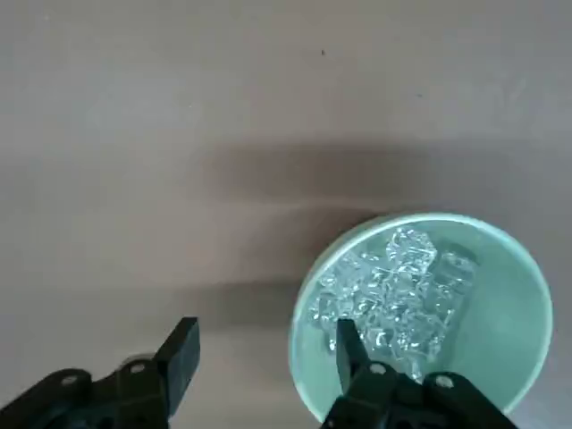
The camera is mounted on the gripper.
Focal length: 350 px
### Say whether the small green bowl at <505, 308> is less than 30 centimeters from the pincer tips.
Yes.

